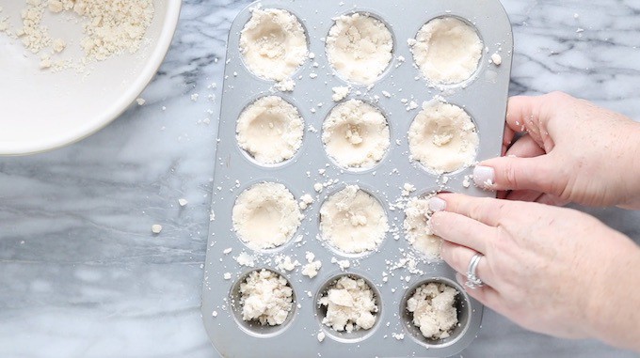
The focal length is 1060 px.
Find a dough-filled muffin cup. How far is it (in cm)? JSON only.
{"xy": [360, 47], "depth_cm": 70.1}
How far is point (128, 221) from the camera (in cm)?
73.2
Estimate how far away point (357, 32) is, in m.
0.698
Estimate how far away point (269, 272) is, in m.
0.693
